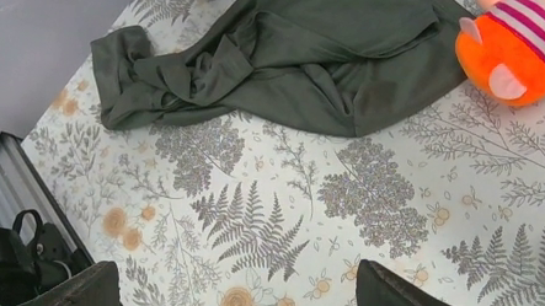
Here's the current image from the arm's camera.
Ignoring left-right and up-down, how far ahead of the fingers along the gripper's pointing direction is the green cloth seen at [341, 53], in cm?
~36.9 cm
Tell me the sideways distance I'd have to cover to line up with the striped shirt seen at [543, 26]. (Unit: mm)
Right: 236 mm
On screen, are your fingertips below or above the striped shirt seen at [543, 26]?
Below
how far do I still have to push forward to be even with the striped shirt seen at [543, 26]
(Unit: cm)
~27.0 cm
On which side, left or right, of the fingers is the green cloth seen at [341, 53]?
Right
